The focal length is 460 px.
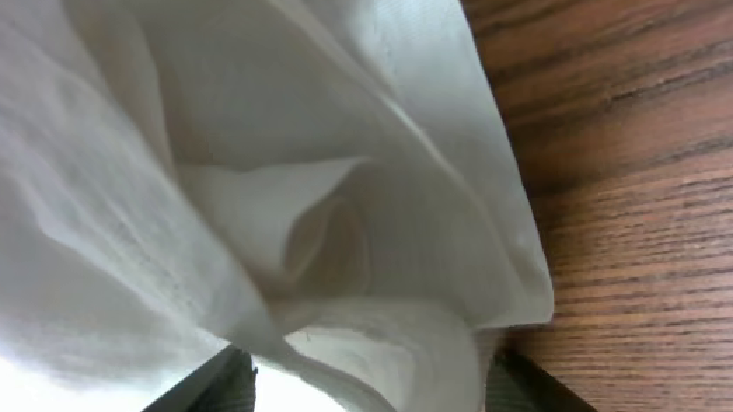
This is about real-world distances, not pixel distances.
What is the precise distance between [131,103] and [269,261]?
0.043 meters

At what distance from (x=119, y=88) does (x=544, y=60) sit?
0.266 feet

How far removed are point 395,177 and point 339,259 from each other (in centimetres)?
2.1

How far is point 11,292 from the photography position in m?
0.122

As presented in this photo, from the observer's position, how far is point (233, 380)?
0.272 ft

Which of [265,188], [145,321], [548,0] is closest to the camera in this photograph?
[548,0]

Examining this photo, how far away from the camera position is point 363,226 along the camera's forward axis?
9.1 cm

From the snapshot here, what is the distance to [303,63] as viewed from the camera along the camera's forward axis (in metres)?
0.081

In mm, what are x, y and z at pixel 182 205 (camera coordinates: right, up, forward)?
(-39, 0, 97)

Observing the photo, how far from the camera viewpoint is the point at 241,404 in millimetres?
89

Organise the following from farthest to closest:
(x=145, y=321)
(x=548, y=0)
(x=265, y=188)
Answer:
1. (x=145, y=321)
2. (x=265, y=188)
3. (x=548, y=0)

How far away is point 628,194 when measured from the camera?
7.6cm

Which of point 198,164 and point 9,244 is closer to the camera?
point 198,164

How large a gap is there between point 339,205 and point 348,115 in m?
0.018

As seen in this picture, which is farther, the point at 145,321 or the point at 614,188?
the point at 145,321

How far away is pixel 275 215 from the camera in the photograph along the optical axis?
0.299 ft

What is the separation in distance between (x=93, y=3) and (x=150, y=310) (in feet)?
0.225

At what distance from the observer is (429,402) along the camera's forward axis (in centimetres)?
10.3

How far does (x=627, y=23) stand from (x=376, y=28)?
0.039 m

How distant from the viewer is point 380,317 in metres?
0.096

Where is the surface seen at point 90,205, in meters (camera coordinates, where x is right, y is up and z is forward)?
(-0.063, 0.000, 0.104)

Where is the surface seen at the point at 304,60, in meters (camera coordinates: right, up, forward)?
(-0.011, 0.026, 0.081)

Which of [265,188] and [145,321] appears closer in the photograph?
[265,188]
